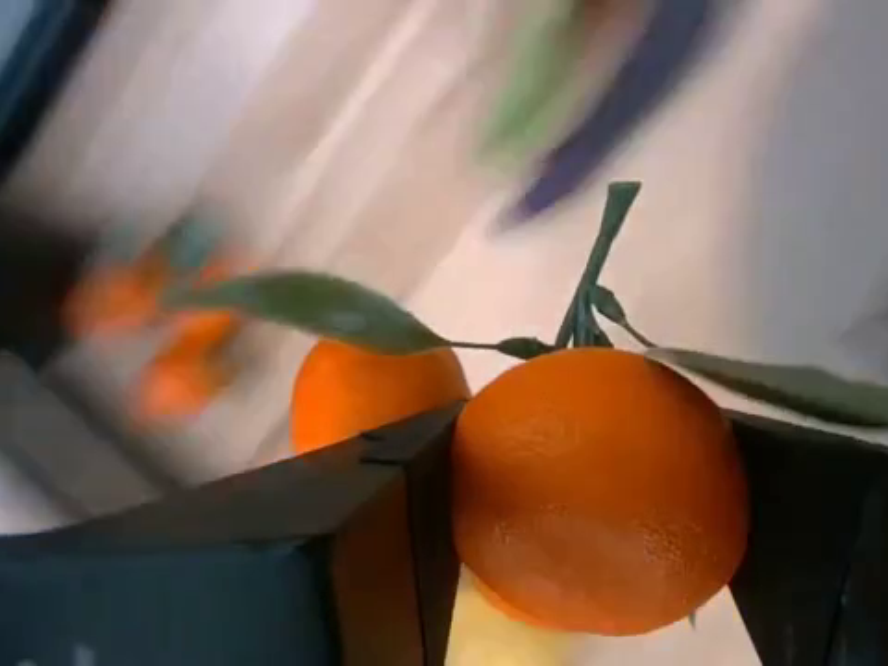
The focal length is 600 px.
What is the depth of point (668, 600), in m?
0.078
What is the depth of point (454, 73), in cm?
31.8
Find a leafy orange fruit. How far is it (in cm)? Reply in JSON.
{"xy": [600, 489], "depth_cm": 7.5}
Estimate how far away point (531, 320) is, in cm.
32.0
